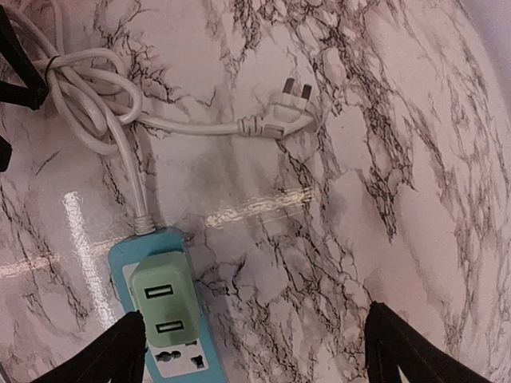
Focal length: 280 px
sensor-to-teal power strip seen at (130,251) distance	15 cm
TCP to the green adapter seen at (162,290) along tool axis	2 cm
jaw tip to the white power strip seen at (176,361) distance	10 cm
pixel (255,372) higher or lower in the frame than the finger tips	lower
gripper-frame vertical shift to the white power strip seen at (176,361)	8 cm down
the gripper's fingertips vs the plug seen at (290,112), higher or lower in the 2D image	lower
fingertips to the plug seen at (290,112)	3 cm to the right, 6 cm up, 12 cm forward
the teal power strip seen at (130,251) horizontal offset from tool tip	7 cm to the left
